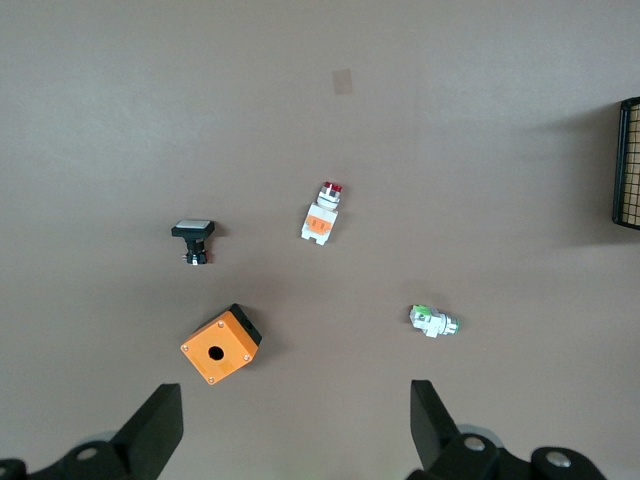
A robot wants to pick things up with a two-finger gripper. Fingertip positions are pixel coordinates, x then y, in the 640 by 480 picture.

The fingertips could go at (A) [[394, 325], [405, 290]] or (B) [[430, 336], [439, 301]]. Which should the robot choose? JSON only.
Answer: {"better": "B", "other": "misses"}

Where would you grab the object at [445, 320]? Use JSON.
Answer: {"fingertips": [[404, 305], [460, 329]]}

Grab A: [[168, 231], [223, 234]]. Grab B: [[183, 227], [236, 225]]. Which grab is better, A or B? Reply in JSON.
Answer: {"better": "A", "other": "finger_hits_object"}

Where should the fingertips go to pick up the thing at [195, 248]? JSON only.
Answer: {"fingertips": [[169, 234], [223, 232]]}

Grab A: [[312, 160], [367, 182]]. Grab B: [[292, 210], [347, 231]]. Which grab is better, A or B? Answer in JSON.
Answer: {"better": "B", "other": "misses"}

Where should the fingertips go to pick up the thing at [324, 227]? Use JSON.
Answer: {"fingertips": [[304, 204], [343, 219]]}

